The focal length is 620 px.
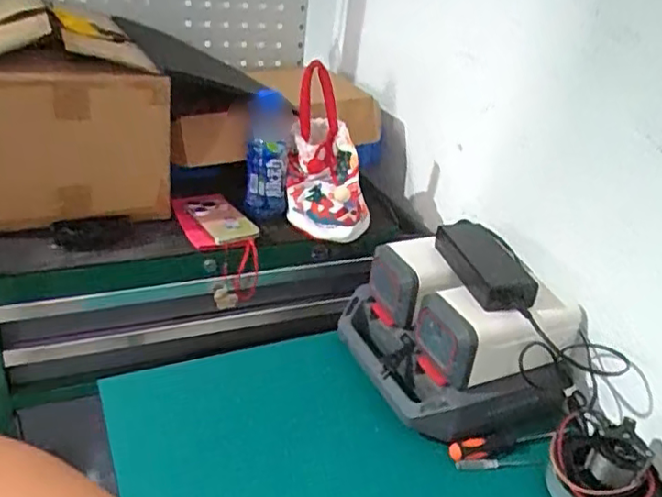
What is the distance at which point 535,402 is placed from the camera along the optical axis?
2.605ft

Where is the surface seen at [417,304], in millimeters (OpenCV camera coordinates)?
(121, 79, 861)

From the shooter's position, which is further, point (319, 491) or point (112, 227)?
point (112, 227)

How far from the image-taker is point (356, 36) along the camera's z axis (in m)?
1.460

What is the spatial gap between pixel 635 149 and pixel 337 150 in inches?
16.93

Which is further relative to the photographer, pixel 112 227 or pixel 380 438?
pixel 112 227

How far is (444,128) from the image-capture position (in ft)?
3.428

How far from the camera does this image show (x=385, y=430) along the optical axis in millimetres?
800

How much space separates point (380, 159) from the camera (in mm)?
1179

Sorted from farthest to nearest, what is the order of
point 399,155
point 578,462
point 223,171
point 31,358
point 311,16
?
point 311,16 > point 399,155 > point 223,171 > point 31,358 > point 578,462

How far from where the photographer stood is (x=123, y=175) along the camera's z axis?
40.31 inches

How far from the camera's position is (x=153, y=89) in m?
0.854

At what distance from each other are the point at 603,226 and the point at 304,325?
0.496 m

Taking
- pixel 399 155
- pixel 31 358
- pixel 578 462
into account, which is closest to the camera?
pixel 578 462

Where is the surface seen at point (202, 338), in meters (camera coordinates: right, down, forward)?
(-0.209, 0.147, 1.005)

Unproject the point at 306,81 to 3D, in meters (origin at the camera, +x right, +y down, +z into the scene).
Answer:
(-0.038, -0.264, 0.974)

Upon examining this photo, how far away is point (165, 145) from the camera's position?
0.972 meters

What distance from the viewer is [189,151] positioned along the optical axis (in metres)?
0.979

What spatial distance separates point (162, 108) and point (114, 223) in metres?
0.185

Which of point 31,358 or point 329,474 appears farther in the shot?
point 31,358

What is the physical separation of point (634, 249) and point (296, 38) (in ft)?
2.548

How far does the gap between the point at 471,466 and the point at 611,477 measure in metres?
0.161

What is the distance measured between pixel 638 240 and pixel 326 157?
47.0 centimetres
